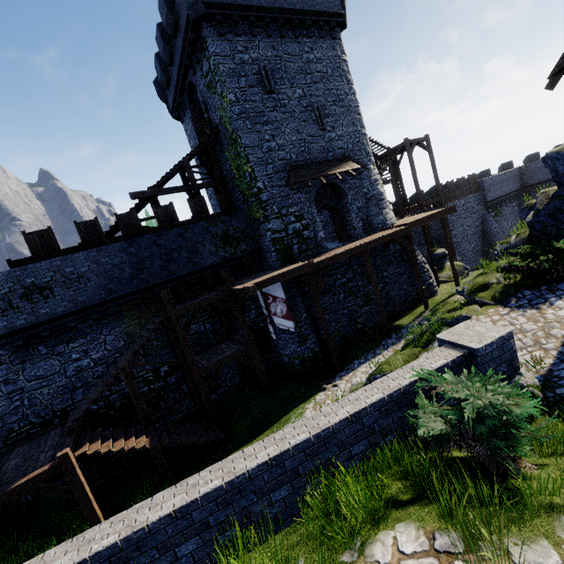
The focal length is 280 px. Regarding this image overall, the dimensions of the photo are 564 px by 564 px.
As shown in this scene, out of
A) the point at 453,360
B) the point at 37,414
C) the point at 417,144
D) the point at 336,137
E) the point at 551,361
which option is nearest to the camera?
the point at 453,360

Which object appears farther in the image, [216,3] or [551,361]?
[216,3]

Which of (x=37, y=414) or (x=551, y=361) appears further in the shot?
(x=37, y=414)

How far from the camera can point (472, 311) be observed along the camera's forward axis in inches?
448

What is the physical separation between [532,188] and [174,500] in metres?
48.1

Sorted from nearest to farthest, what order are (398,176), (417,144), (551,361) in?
(551,361) < (417,144) < (398,176)

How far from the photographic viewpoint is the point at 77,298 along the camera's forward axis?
1352cm

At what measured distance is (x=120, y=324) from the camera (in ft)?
48.6

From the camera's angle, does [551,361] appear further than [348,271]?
No

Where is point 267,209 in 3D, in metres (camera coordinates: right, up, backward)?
(-0.86, 4.29, -16.66)

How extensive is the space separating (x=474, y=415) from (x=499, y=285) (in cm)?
1144

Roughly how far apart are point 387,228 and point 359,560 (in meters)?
19.5

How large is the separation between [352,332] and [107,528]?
1541 cm

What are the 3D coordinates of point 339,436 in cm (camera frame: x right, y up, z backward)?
(98, -262, -478)

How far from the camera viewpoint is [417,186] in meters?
25.8

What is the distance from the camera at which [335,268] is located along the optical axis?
59.4ft

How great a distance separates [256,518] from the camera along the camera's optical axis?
4.42 metres

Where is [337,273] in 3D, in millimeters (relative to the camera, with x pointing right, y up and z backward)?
(3549, 539, -18172)

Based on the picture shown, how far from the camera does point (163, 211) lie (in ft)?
54.3

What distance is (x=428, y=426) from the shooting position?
13.5ft

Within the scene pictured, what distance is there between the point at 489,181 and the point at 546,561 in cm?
3943

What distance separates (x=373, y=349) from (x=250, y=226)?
10.6m

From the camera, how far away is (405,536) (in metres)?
2.87
